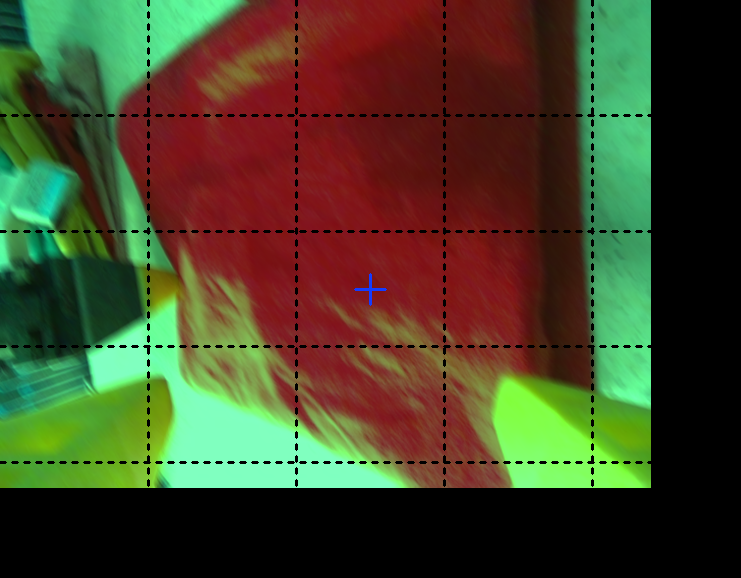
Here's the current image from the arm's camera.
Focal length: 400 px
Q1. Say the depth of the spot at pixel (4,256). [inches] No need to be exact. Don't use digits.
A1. Ten inches.

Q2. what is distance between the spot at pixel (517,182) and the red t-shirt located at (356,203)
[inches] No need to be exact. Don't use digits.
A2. Two inches.

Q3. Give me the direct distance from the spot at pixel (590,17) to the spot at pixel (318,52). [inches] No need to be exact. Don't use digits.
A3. Three inches.

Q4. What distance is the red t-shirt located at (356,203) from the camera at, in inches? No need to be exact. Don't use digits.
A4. Six inches.

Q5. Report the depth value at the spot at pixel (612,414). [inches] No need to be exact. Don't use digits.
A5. Three inches.

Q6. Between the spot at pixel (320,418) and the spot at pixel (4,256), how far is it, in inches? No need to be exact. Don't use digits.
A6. Nine inches.

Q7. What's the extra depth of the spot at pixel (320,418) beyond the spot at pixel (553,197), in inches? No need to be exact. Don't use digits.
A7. Two inches.

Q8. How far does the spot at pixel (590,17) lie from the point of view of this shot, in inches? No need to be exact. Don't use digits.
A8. Four inches.

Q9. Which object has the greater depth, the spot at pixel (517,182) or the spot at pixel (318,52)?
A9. The spot at pixel (318,52).

